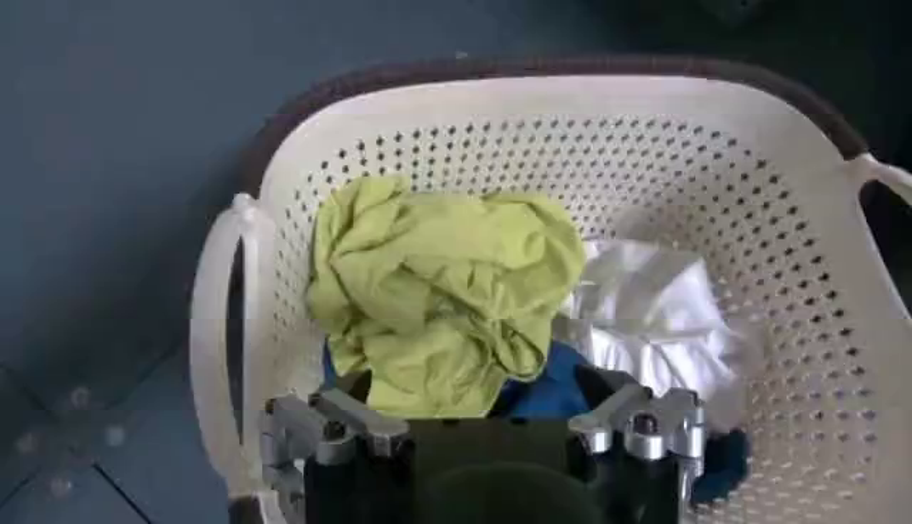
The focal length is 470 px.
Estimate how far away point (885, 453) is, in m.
0.26
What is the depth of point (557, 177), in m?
0.38
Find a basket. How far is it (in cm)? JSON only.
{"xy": [691, 155], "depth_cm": 34.9}
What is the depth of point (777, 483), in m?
0.30
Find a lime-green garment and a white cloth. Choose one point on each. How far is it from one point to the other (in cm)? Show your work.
Lime-green garment: pixel (448, 269), depth ≈ 31.3 cm
White cloth: pixel (644, 325), depth ≈ 35.2 cm
Gap in the image plane ≈ 15.3 cm
Depth gap = 35.2 - 31.3 = 3.9 cm
Distance = √(gap in the image plane² + depth gap²) = √(15.3² + 3.9²) = 15.8 cm
